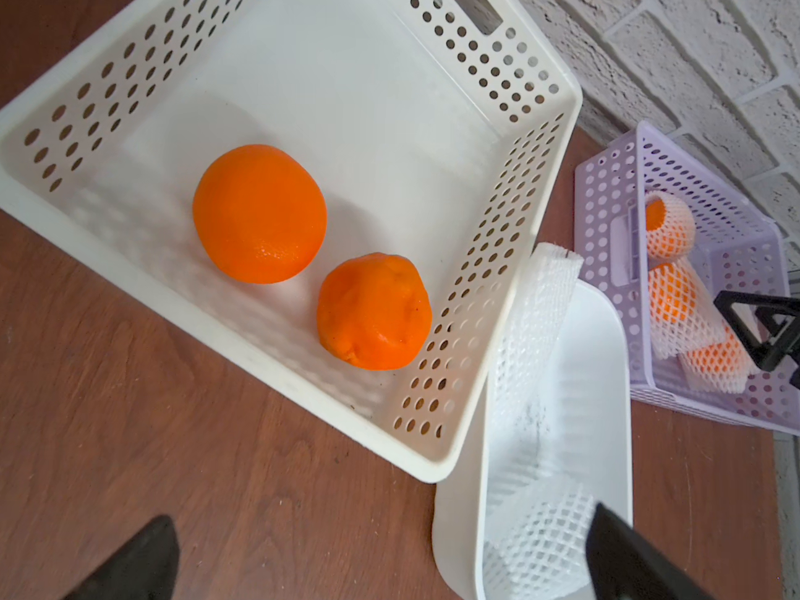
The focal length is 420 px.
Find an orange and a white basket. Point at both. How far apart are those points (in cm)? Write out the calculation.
Orange: pixel (261, 216), depth ≈ 23.5 cm
White basket: pixel (290, 43), depth ≈ 32.3 cm
Gap in the image plane ≈ 14.0 cm
Depth gap = 32.3 − 23.5 = 8.8 cm
Straight-line distance = √(gap in the image plane² + depth gap²) = √(14.0² + 8.8²) = 16.5 cm
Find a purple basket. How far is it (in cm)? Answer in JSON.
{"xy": [739, 260], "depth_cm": 58.1}
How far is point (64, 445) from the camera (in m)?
0.22
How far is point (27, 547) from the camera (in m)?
0.21
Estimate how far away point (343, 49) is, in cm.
34.6
